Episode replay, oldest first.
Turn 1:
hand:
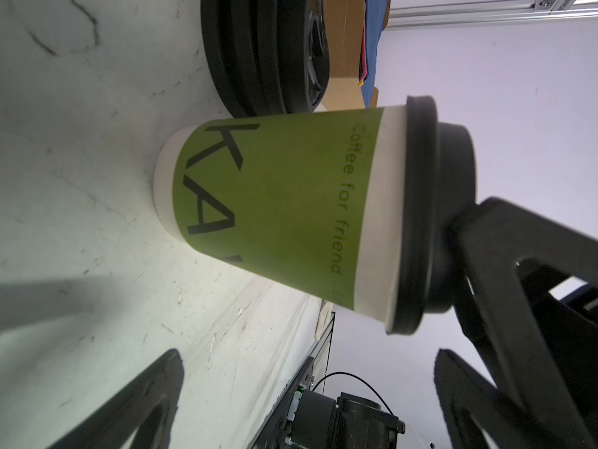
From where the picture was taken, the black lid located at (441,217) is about seven centimetres away.
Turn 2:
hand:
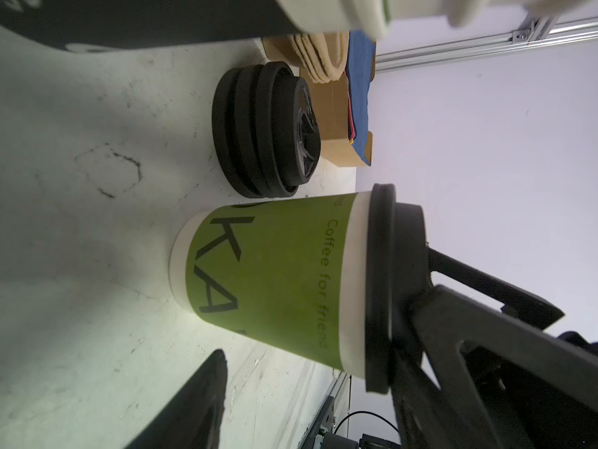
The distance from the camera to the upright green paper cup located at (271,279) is ten centimetres.
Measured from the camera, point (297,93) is sixteen centimetres away.
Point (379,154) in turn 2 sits sixty-nine centimetres from the camera.
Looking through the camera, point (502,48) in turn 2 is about fifty-seven centimetres away.
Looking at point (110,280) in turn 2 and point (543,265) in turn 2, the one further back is point (543,265) in turn 2.
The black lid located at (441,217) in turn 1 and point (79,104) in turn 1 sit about twelve centimetres from each other.
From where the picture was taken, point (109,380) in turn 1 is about eleven centimetres away.
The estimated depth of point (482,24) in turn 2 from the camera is fifty-five centimetres.
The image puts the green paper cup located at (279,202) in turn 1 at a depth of nine centimetres.
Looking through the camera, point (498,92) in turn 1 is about fifty-six centimetres away.
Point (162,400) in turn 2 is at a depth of fourteen centimetres.
